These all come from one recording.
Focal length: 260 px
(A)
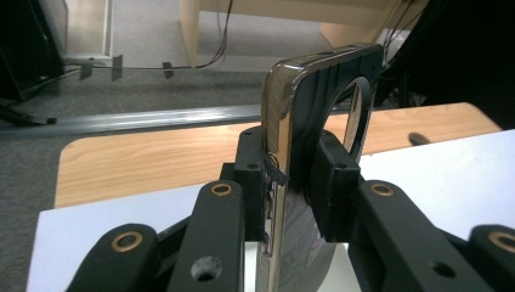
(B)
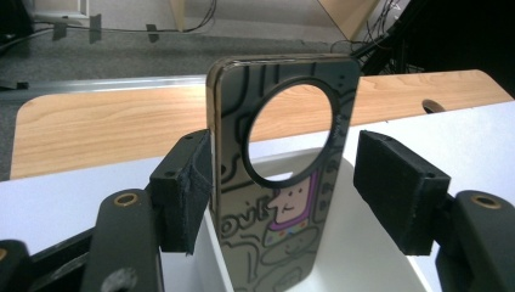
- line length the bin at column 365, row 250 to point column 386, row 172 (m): 0.09
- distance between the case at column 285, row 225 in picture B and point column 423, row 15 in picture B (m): 1.53
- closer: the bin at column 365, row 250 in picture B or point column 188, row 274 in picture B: bin at column 365, row 250 in picture B
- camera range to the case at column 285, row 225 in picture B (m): 0.15
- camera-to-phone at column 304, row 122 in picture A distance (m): 0.08
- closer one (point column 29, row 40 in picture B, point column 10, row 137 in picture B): point column 10, row 137 in picture B
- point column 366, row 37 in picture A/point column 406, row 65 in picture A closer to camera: point column 406, row 65 in picture A
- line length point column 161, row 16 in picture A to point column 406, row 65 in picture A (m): 1.60
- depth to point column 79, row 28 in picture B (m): 1.23
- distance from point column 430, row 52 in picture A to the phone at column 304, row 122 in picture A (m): 1.61
